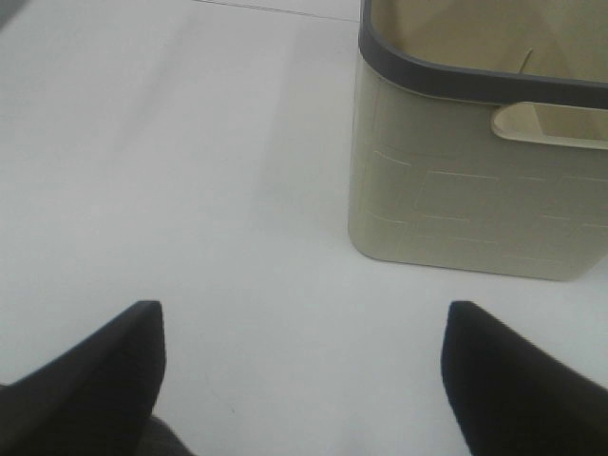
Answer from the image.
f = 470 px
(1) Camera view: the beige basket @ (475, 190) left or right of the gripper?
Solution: right
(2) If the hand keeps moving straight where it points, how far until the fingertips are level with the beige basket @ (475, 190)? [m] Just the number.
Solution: 0.209
